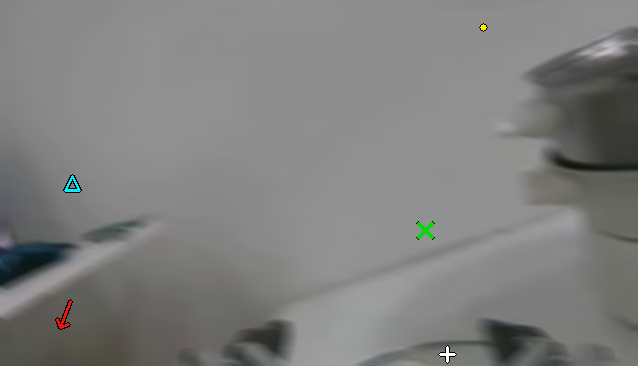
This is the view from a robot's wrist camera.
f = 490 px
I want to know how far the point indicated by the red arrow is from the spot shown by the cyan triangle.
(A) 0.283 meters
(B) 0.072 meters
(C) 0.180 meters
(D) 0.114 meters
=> A
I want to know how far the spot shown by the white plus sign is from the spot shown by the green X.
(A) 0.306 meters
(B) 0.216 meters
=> A
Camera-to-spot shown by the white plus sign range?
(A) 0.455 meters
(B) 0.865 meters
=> A
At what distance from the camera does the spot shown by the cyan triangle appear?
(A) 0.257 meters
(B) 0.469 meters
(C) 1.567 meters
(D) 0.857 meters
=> D
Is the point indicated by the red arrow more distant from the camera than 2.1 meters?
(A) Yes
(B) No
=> B
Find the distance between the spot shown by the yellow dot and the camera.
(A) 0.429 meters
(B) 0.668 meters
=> B
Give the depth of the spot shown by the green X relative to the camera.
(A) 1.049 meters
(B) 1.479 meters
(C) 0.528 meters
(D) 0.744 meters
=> D
